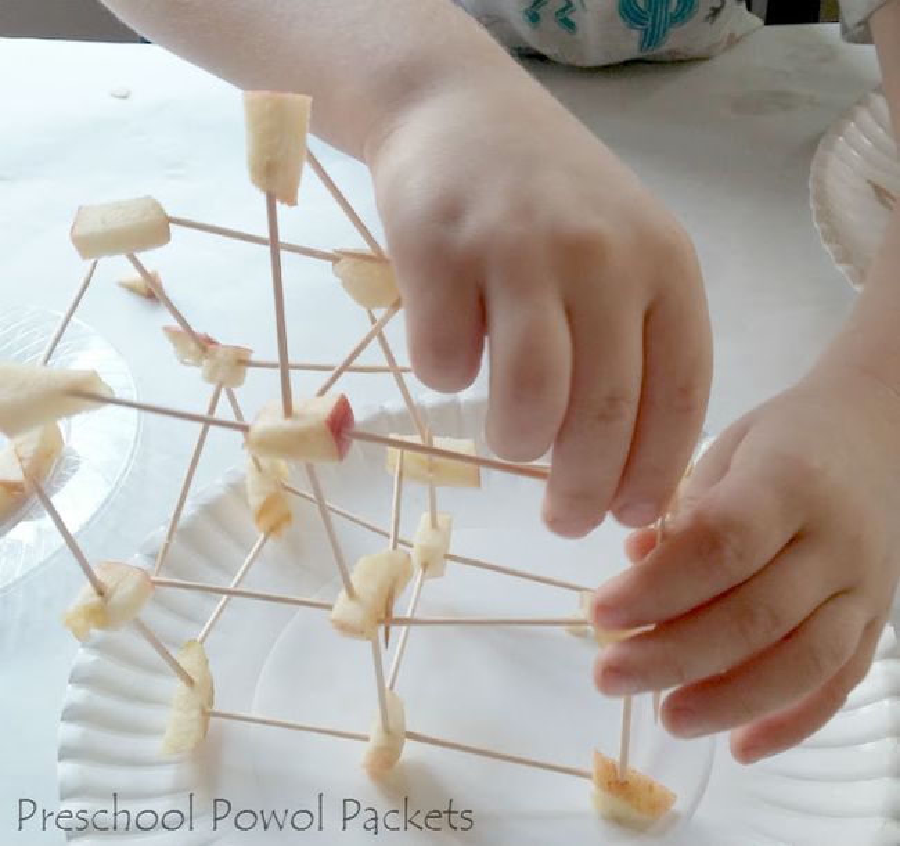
how long is the thing, the apple piece near (276, 141)
In centimeters, please. Write numbers in words.
Two centimetres

closer to camera: the apple piece near (276, 141) or the white paper plate near (856, 184)?
The apple piece

